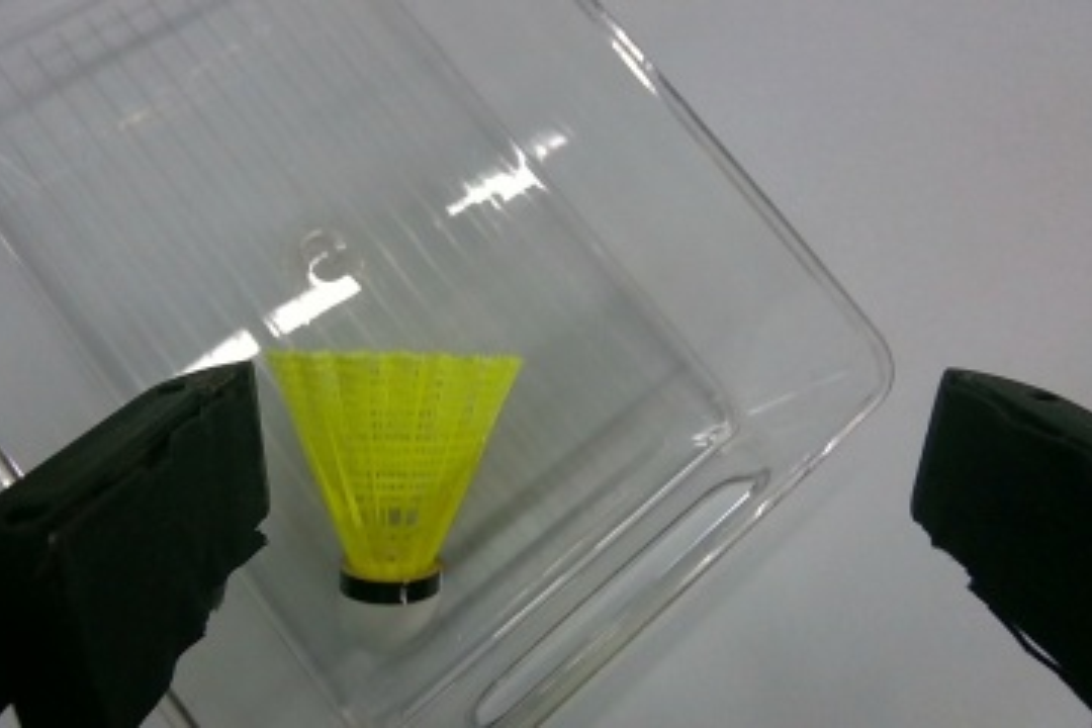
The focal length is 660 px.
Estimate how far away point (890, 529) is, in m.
0.219
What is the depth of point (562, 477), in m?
0.207
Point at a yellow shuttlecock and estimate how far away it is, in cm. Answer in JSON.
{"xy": [395, 411], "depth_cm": 16.3}
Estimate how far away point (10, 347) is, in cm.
19.4
